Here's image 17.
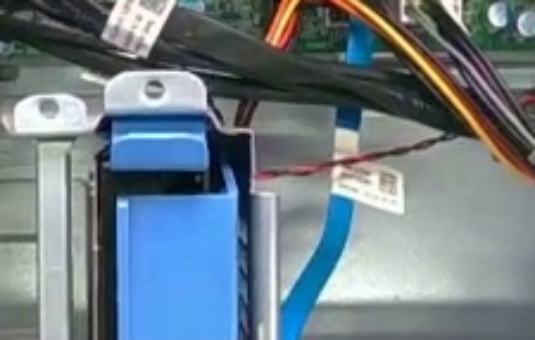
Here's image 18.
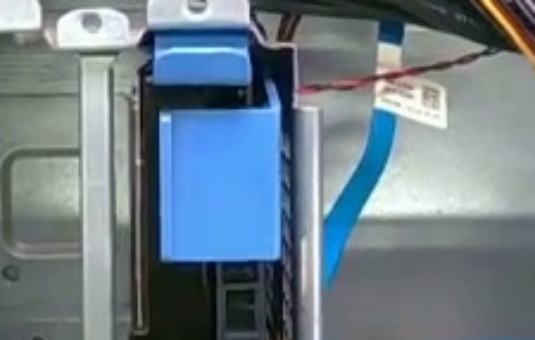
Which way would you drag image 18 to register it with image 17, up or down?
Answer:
down
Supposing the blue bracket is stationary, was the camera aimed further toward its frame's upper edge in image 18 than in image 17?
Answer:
no
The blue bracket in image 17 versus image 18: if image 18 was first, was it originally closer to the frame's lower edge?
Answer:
no
